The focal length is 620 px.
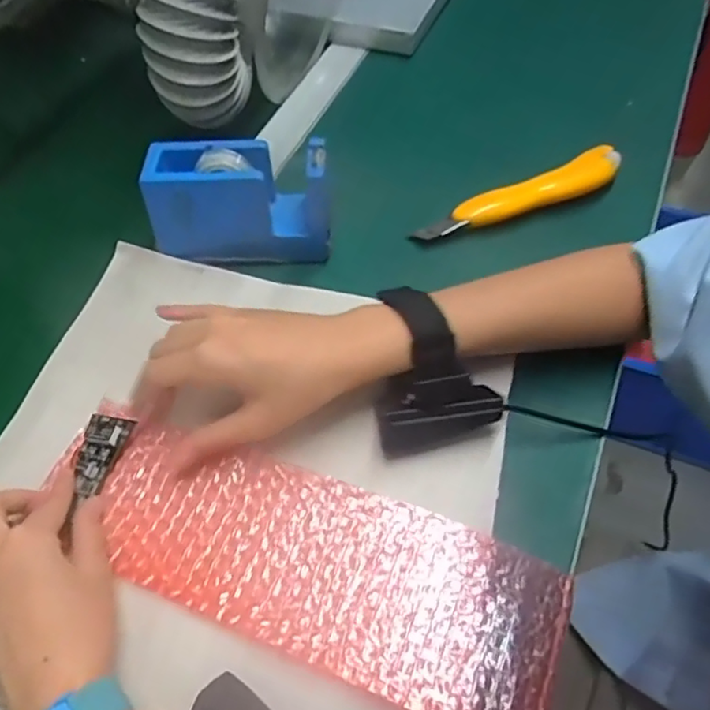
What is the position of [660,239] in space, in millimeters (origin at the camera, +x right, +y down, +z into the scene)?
(178, -68, 379)

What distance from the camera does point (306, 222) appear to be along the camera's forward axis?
0.461 metres

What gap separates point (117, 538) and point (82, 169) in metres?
0.335

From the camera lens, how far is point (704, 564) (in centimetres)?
55.7

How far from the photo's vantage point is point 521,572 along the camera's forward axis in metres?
0.332

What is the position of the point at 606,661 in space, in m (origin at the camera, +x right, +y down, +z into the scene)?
(0.200, 0.247, 0.510)

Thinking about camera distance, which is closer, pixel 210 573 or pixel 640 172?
pixel 210 573

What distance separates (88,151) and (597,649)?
1.960 ft

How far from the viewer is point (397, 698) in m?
0.292

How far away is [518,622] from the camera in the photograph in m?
0.315

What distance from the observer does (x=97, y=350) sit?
420 millimetres

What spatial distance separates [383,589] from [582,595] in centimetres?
31.4

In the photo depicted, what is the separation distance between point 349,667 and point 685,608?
320 millimetres

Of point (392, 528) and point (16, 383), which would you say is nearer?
point (392, 528)

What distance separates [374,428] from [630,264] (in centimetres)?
17.9

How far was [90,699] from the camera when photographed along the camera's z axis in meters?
0.252

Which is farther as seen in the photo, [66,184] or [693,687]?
[66,184]

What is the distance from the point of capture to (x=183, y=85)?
446mm

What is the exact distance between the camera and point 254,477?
363 mm

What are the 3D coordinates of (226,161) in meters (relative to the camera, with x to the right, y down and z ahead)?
(-0.090, -0.134, 0.424)

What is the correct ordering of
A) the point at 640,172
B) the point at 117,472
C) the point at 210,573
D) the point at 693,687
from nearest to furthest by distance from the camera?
the point at 210,573 < the point at 117,472 < the point at 693,687 < the point at 640,172

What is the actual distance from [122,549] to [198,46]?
0.337 m

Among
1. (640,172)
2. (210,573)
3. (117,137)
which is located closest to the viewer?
(210,573)
